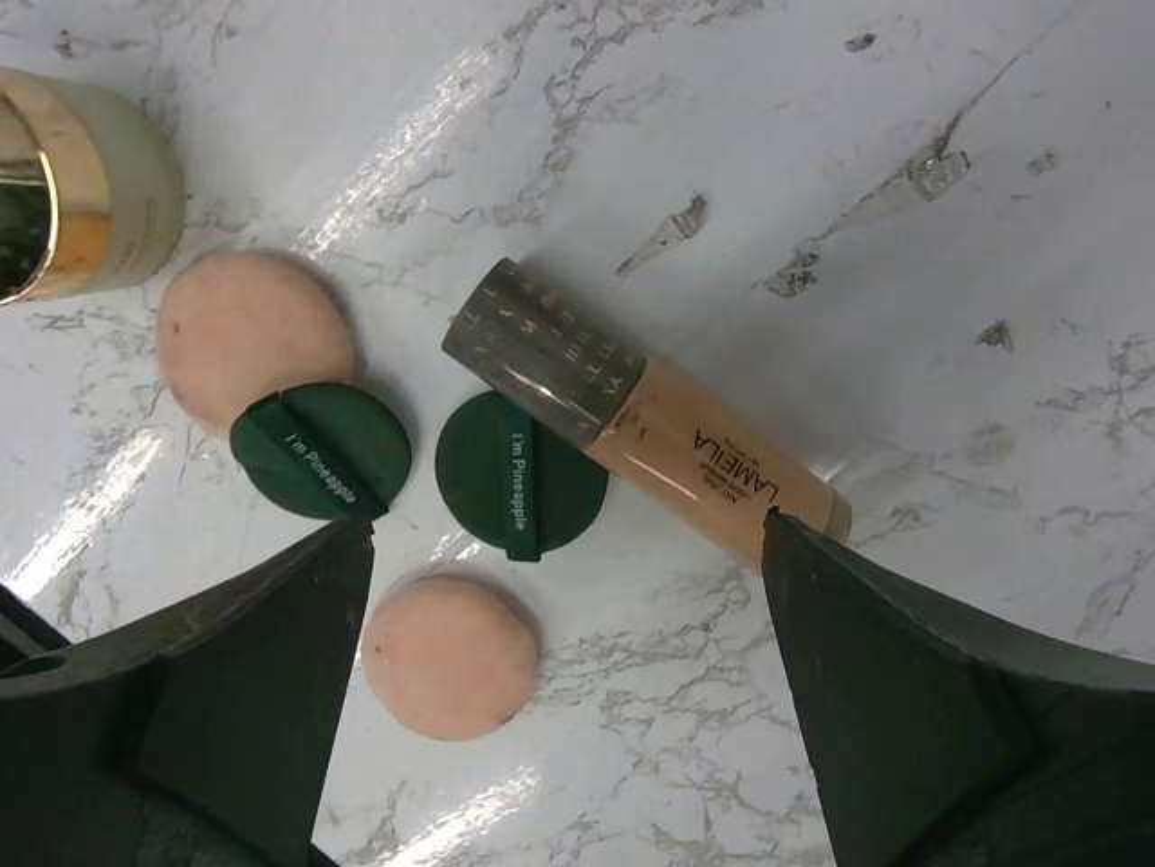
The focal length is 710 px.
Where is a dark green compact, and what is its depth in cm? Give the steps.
Position in the image: (515, 483)
Endpoints: (443, 434), (582, 531)
Apparent size = √((582 − 443)² + (531 − 434)²) = 169 px
Actual size ≈ 5.1 cm
Distance from the camera = focal length × actual size ÷ apparent size = 710 × 5.1 ÷ 169 = 21.4 cm
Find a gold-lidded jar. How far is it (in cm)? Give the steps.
Position in the image: (91, 176)
Endpoints: (92, 85), (92, 289)
Apparent size = 289 − 85 = 204 px
Actual size ≈ 5.2 cm
Distance from the camera = focal length × actual size ÷ apparent size = 710 × 5.2 ÷ 204 = 18.1 cm
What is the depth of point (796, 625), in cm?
12.8
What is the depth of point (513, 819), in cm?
26.2
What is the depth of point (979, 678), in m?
0.071
